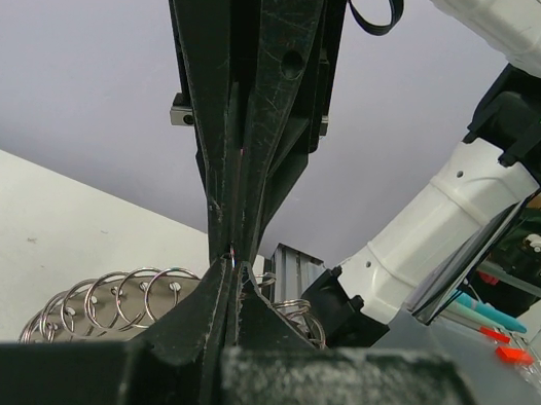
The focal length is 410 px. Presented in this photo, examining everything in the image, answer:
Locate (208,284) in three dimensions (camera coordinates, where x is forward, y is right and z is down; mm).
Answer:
(113, -18, 23)

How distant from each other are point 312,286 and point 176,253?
24.1 cm

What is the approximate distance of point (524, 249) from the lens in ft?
4.247

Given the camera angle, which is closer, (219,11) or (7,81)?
(219,11)

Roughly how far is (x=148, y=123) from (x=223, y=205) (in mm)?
574

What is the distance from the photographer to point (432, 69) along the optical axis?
620mm

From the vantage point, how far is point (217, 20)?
0.467 ft

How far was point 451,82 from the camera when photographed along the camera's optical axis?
0.626 meters

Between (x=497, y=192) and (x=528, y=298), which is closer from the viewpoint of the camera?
(x=497, y=192)

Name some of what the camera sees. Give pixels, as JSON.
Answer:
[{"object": "keyring", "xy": [127, 296]}]

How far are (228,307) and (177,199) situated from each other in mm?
653

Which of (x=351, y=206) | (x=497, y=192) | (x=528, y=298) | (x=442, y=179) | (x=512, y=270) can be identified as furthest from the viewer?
(x=528, y=298)

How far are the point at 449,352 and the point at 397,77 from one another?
470mm

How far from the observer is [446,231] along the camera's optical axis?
391 mm

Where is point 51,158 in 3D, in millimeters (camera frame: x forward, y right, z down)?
(703, -391, -78)

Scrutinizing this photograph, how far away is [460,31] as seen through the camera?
59.5 cm

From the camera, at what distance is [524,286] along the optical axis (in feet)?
4.189

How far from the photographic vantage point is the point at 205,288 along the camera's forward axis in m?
0.110
